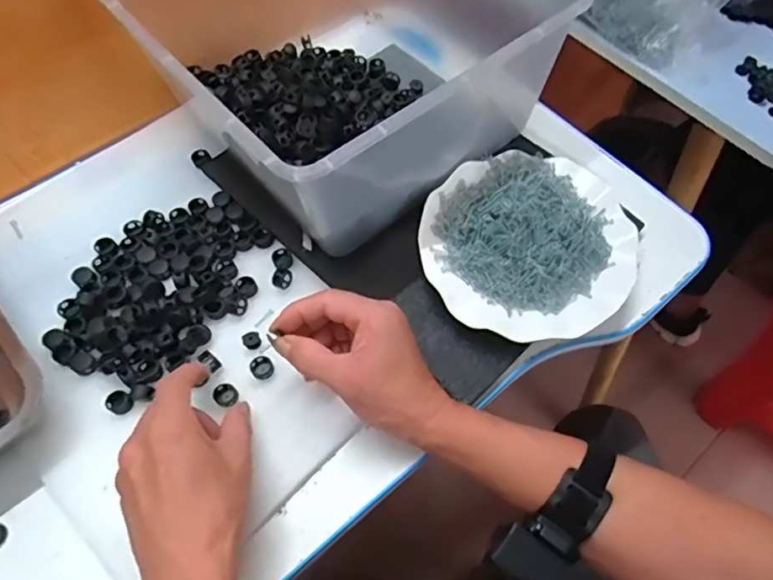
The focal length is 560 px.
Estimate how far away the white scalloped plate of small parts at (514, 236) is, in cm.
47.4
